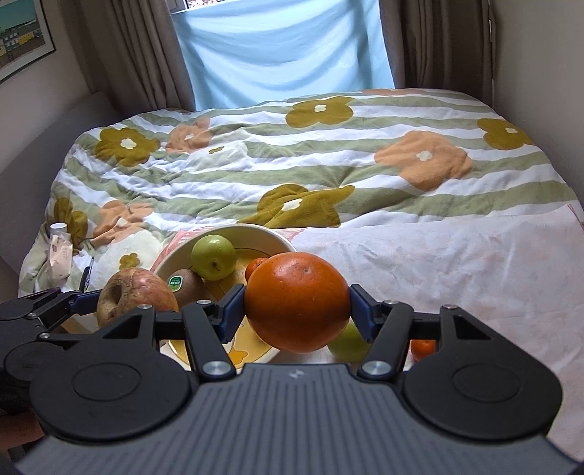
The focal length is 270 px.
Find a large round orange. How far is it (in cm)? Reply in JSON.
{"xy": [296, 297], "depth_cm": 11.7}
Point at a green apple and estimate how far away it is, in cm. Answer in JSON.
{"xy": [214, 258], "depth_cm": 29.5}
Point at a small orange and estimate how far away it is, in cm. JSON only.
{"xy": [420, 348], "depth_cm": 20.0}
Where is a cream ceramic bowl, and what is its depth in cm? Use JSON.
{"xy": [252, 241], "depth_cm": 33.6}
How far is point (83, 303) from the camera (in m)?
0.174
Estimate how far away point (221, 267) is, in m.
0.298
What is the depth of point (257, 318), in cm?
12.0
